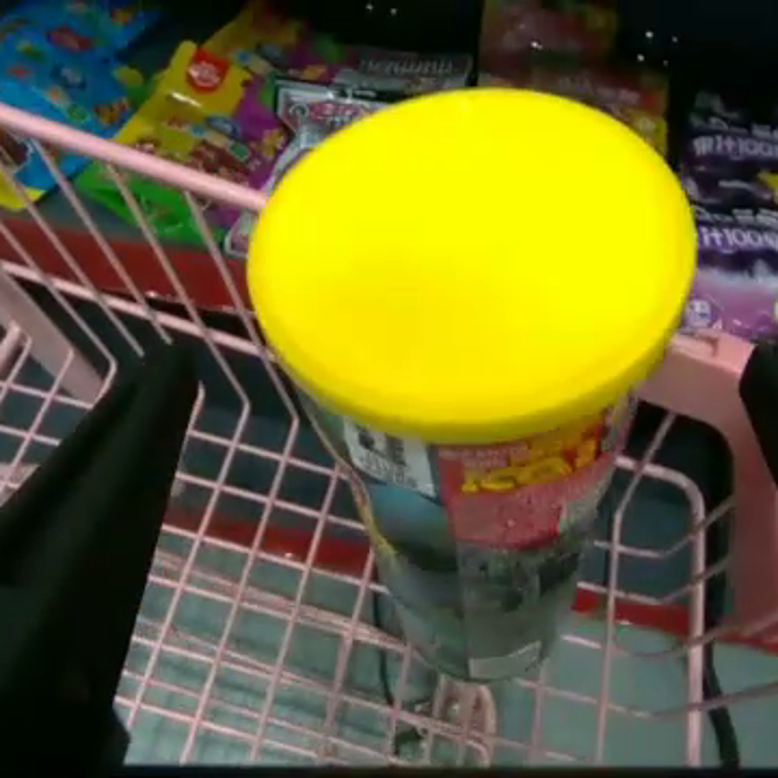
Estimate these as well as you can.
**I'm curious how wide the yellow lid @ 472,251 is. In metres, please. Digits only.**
0.064

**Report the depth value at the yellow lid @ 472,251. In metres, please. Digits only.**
0.102

